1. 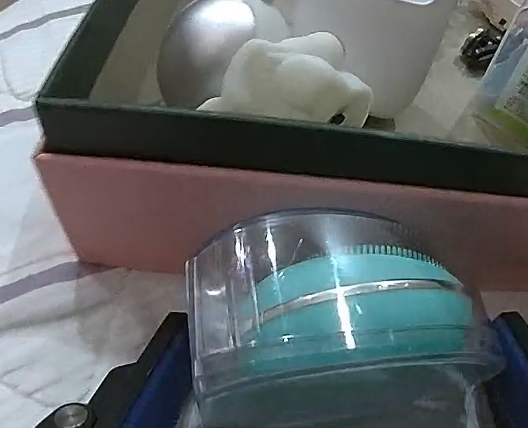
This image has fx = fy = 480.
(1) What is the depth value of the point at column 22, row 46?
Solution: 183 mm
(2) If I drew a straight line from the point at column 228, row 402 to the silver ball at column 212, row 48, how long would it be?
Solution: 91 mm
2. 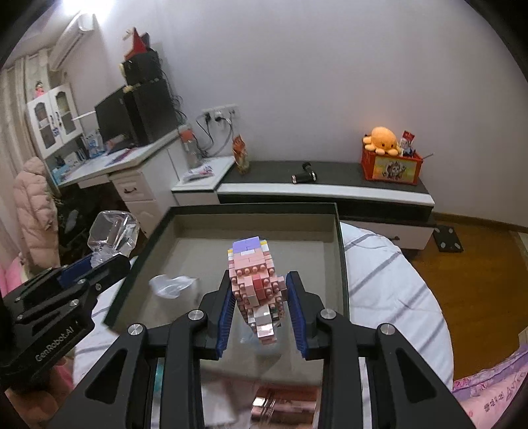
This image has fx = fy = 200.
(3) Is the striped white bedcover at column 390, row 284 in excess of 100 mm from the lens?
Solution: yes
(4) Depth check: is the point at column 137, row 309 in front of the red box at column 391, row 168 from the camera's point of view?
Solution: yes
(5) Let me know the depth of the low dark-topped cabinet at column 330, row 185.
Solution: 950 mm
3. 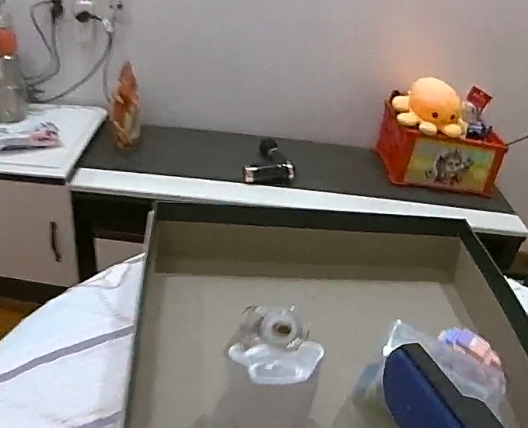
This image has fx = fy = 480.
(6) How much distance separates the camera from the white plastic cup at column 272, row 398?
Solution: 249 mm
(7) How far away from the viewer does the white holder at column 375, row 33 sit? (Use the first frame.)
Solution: 136 mm
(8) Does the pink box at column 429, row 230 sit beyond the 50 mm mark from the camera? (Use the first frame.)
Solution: yes
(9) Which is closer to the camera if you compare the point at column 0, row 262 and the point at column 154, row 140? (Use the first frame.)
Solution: the point at column 154, row 140
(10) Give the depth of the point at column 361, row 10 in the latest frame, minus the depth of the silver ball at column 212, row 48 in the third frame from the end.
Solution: 1059 mm
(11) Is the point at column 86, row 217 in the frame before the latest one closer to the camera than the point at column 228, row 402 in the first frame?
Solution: no
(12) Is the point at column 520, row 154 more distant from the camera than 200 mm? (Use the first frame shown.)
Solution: no
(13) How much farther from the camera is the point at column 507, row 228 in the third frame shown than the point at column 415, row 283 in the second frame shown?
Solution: 934 mm
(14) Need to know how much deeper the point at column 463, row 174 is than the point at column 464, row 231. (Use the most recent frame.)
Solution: 818 mm
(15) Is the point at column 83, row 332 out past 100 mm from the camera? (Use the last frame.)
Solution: yes
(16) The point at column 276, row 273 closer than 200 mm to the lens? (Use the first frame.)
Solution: yes
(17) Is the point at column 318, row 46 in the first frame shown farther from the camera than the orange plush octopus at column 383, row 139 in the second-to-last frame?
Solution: no
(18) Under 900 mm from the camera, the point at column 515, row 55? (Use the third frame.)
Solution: no
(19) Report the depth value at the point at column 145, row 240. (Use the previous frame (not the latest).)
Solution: 1484 mm
